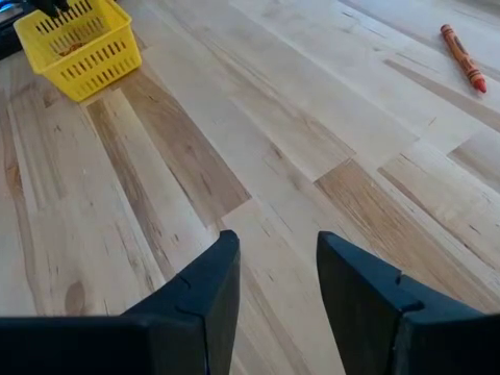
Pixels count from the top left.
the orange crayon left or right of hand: right
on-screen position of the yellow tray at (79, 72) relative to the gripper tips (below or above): above
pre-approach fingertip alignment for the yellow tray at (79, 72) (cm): left: 19.7 and up: 4.5
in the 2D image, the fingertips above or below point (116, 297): above
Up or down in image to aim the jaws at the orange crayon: up
